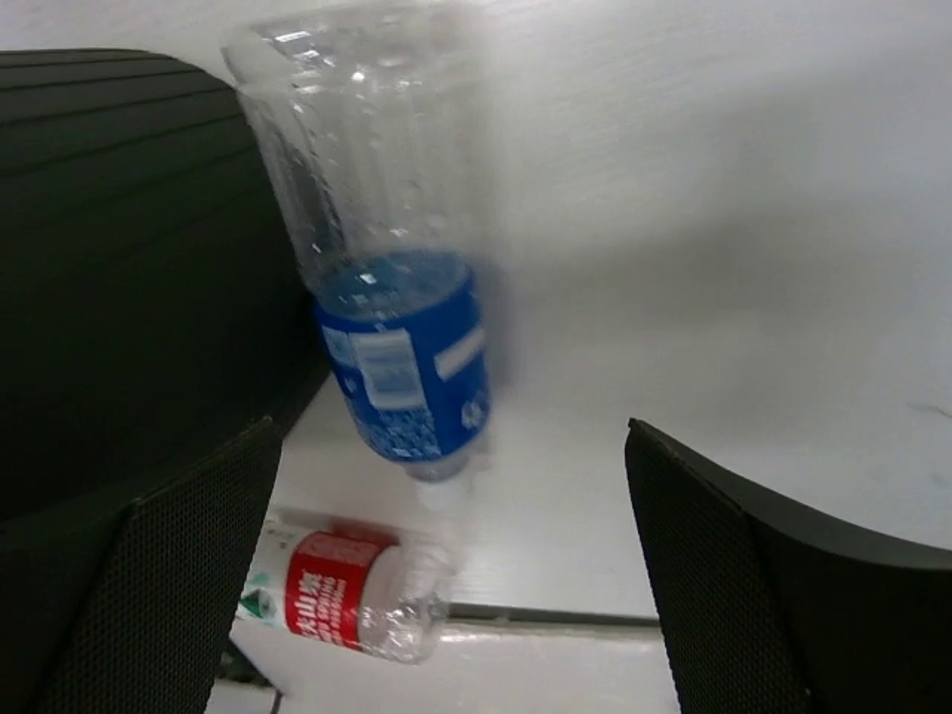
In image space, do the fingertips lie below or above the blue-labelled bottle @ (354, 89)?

The fingertips appear below the blue-labelled bottle @ (354, 89) in the shot.

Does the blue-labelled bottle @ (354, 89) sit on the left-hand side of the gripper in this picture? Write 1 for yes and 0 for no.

1

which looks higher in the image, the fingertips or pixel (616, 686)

The fingertips are higher in the image.

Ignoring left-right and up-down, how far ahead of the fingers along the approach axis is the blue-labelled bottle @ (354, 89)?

Something like 138 millimetres.

